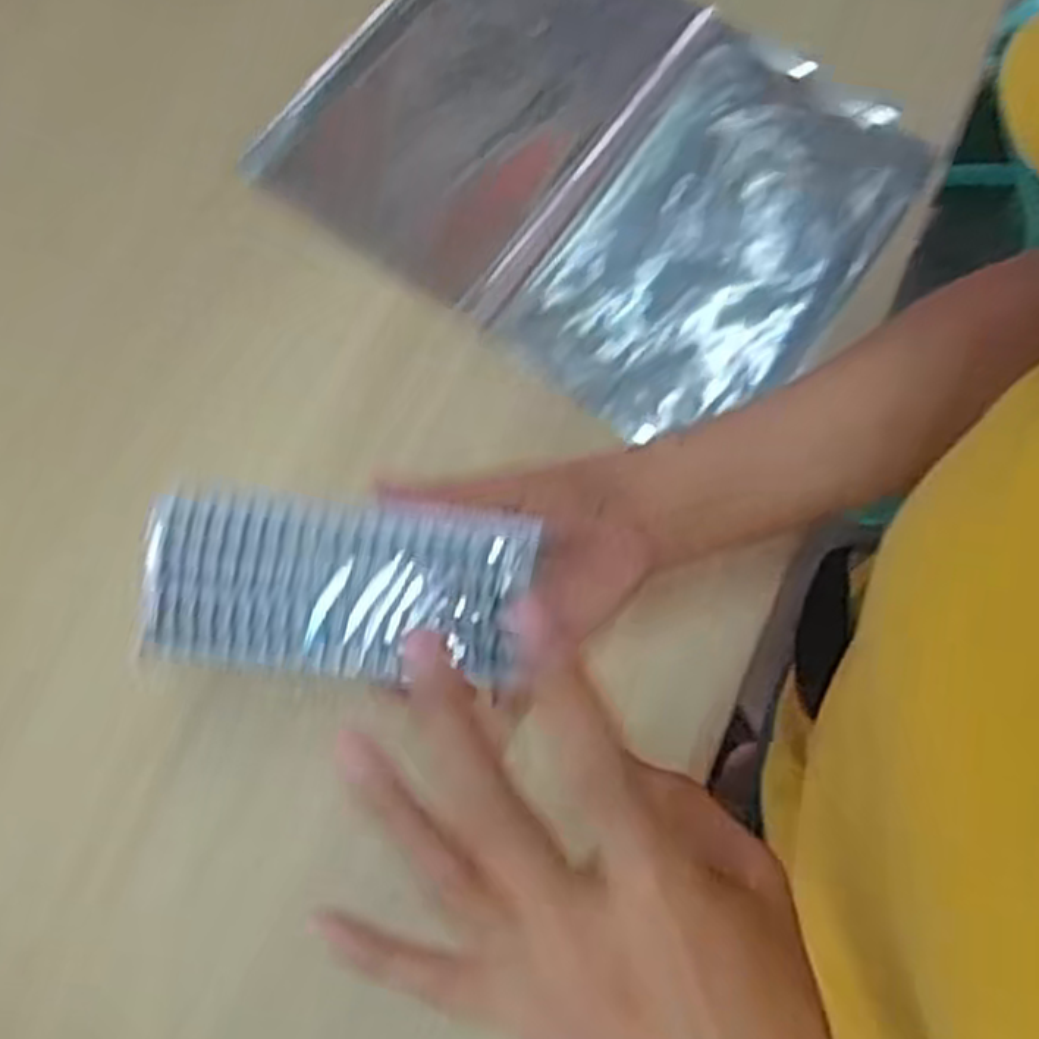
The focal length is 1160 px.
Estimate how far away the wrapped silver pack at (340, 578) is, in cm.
39.0
